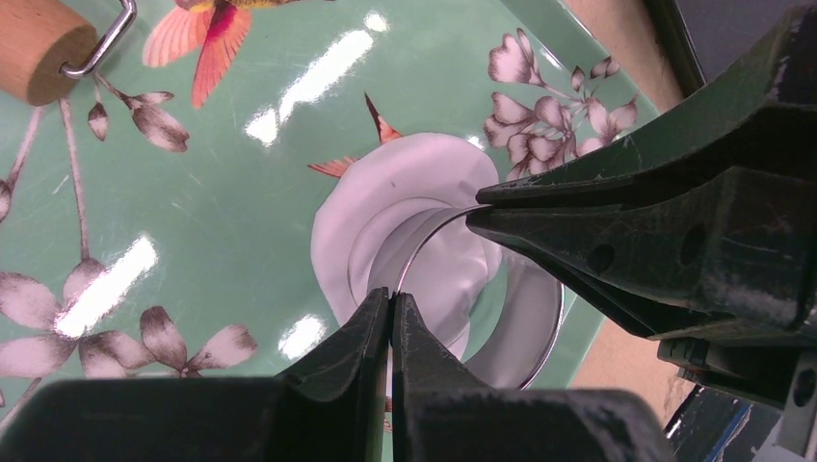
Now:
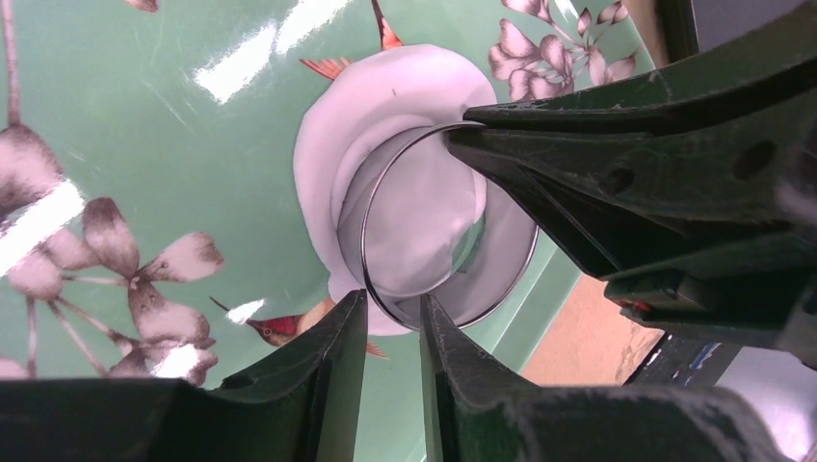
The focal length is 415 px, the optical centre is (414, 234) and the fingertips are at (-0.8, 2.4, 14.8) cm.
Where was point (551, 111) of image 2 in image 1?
[545, 186]
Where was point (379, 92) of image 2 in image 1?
[381, 186]
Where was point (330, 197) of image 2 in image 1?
[349, 282]
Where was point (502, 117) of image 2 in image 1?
[506, 197]
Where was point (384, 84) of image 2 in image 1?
[386, 177]
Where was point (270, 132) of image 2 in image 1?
[287, 231]
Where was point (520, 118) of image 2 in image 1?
[520, 196]
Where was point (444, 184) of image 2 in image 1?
[454, 255]
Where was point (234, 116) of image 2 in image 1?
[255, 223]
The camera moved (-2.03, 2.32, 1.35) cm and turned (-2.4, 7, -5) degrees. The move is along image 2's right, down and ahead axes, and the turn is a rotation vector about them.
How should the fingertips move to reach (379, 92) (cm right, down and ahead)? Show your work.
Match in image 1: (381, 186)
Lens distortion: small
With the camera's turn undone = (381, 186) rotated by (2.4, -7, 5) degrees = (334, 162)
Shift in y = 162 - 92 = 70 px
Pixels from centre = 162 - 234 = -72 px
Depth = (focal length × move down - pixels from centre × move ahead) / shift = (415 × 2.32 - (-72) × 1.35) / 70 = (962.8 - (-97.2)) / 70 = 1060 / 70 = 15.1 cm
Right of the camera = (x - centre x) × depth / focal length = (379 - 414) × 15.1 / 415 = -1.3 cm
Down from the camera = (y - centre y) × depth / focal length = (92 - 234) × 15.1 / 415 = -5.2 cm
From the fingertips = (right, down, depth) - fingertips = (-1.3, -5.2, 15.1) - (-0.8, 2.4, 14.8) = (-0.5, -7.6, 0.3) cm
If I closed now, would that point be between the fingertips? no
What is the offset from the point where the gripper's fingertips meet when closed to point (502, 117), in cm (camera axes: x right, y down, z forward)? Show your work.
Match in image 1: (506, 197)
Lens distortion: small
With the camera's turn undone = (506, 197) rotated by (2.4, -7, 5) degrees = (458, 186)
Shift in y = 186 - 117 = 69 px
Pixels from centre = 186 - 234 = -48 px
Depth = (focal length × move down - pixels from centre × move ahead) / shift = (415 × 2.32 - (-48) × 1.35) / 69 = (962.8 - (-64.8)) / 69 = 1027.6 / 69 = 14.9 cm
Right of the camera = (x - centre x) × depth / focal length = (502 - 414) × 14.9 / 415 = 3.2 cm
Down from the camera = (y - centre y) × depth / focal length = (117 - 234) × 14.9 / 415 = -4.2 cm
From the fingertips = (right, down, depth) - fingertips = (3.2, -4.2, 14.9) - (-0.8, 2.4, 14.8) = (4.0, -6.6, 0.1) cm
If I closed now, would that point be between the fingertips? no
